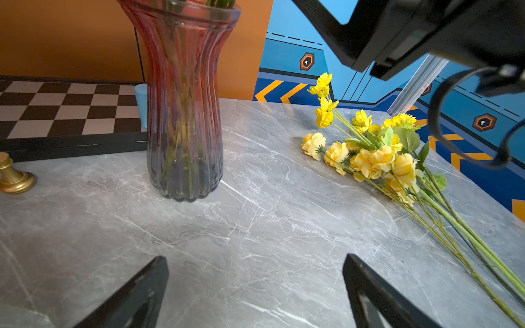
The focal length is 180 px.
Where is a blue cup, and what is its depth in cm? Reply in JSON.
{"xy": [141, 104], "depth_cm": 26.5}
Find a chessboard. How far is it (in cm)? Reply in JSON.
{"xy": [71, 111], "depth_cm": 27.9}
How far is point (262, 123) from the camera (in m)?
0.451
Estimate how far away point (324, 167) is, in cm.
38.7
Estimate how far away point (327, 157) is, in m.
0.382
